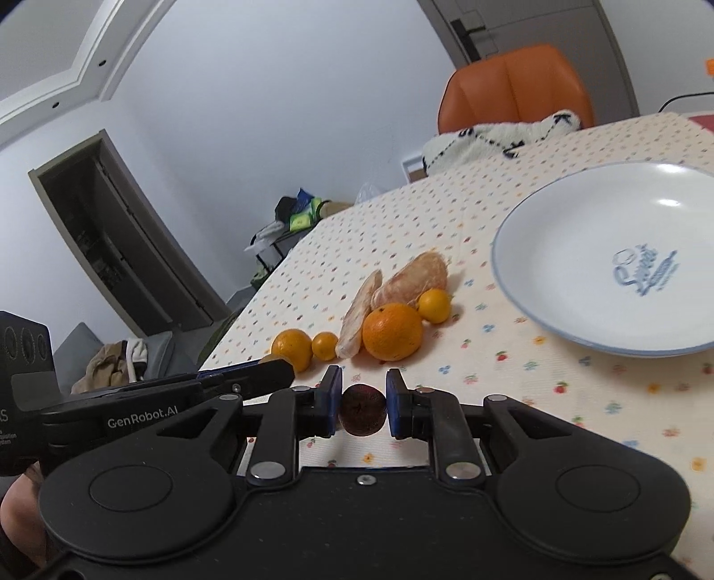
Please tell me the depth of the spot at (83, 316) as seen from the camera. Roughly 161.4 centimetres from the viewpoint.
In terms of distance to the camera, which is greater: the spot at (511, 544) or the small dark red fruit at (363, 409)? The small dark red fruit at (363, 409) is deeper.
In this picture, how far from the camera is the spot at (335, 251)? Close to 46.9 centimetres.
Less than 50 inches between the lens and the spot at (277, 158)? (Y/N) N
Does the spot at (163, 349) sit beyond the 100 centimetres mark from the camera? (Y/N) Y
